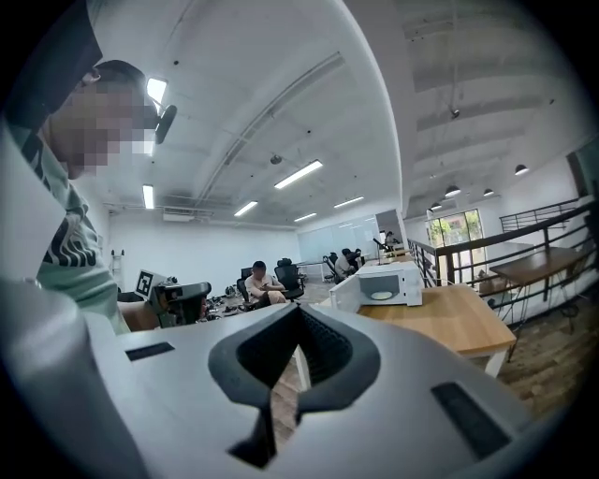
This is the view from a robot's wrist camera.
### Does point (269, 201) or the microwave at (383, 284) sit farther from the camera? Format: JSON
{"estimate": "point (269, 201)"}

### Seen from the camera, which is farther off, point (353, 211) or point (273, 174)? Format: JSON
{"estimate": "point (353, 211)"}

### From where the camera sits, does point (350, 292) lie nearer than point (223, 155)? Format: JSON
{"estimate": true}

### What's the camera's distance to point (251, 197) in metres? Format: JSON
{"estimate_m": 5.18}

### From this vantage point, how far off is point (362, 234) in metres? Format: JSON
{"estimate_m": 5.72}

### In the actual world, point (350, 292) is how far from the microwave at (383, 284) in metres? Format: JSON
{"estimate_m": 0.42}

